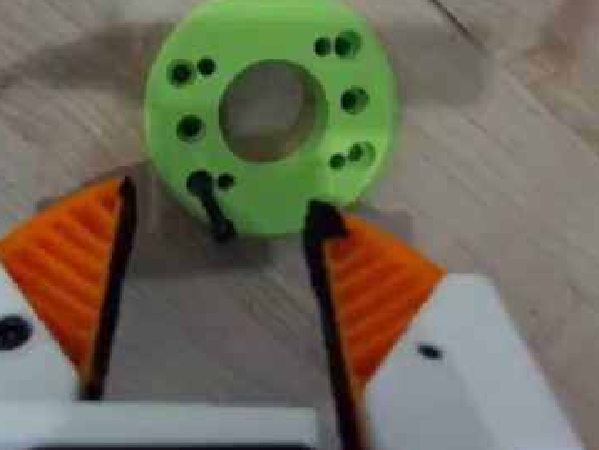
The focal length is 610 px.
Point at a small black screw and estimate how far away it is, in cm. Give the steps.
Pixel: (209, 203)
Endpoints: (194, 171), (229, 240)
Size in pixels = √((229 - 194)² + (240 - 171)²) = 77 px
Actual size ≈ 2.8 cm
Depth = focal length · actual size / size in pixels = 610 · 2.8 / 77 = 22.2 cm
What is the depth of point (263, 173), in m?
0.21
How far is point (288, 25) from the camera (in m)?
0.20
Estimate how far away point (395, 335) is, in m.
0.13
